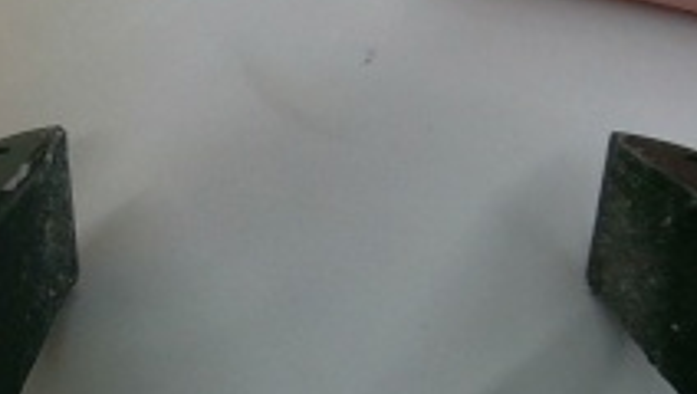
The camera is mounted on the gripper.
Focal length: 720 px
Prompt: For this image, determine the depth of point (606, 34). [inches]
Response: 5.0 inches

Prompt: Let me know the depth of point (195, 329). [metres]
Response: 0.098 metres

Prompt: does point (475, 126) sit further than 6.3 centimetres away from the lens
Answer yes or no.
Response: yes

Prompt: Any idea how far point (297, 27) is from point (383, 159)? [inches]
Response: 1.1 inches

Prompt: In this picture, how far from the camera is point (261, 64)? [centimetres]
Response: 11.7 centimetres

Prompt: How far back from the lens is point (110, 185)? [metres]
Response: 0.105 metres

